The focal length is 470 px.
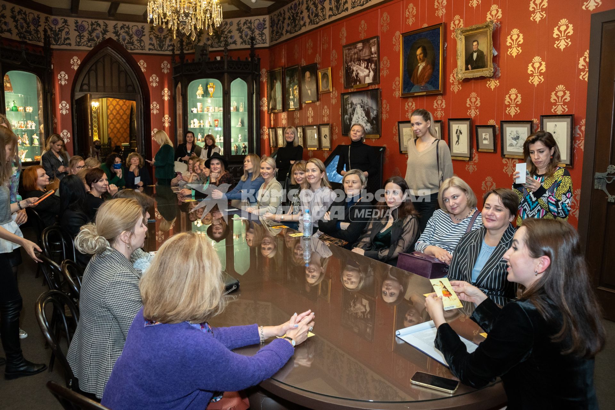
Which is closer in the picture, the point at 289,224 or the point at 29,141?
the point at 289,224

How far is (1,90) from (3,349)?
6280 mm

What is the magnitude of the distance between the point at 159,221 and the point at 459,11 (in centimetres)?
392

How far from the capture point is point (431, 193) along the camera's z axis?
486 cm

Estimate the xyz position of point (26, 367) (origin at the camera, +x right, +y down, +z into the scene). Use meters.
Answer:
(-1.94, 1.12, 3.27)

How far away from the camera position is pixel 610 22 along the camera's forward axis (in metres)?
3.81

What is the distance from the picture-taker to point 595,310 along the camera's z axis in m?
1.53

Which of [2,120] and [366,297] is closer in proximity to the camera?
[366,297]

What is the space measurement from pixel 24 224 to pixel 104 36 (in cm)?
438

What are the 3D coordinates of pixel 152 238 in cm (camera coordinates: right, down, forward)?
(-123, 26, 375)

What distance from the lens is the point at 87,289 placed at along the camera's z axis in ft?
6.81

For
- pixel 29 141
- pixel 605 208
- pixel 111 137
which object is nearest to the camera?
pixel 605 208

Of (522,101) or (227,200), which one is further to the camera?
(227,200)

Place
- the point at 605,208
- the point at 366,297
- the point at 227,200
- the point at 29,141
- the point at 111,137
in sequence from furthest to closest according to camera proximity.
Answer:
the point at 111,137 → the point at 29,141 → the point at 227,200 → the point at 605,208 → the point at 366,297

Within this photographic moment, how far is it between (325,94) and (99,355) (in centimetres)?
651

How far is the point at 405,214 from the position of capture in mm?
3770

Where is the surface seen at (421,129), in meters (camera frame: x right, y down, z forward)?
(1.16, -0.77, 4.84)

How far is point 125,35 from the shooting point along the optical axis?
10.2 metres

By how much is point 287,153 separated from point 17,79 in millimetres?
5530

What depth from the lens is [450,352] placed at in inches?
64.5

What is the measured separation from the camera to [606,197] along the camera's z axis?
13.3 feet

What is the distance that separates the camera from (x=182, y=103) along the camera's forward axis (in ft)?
33.2

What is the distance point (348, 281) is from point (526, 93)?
310cm
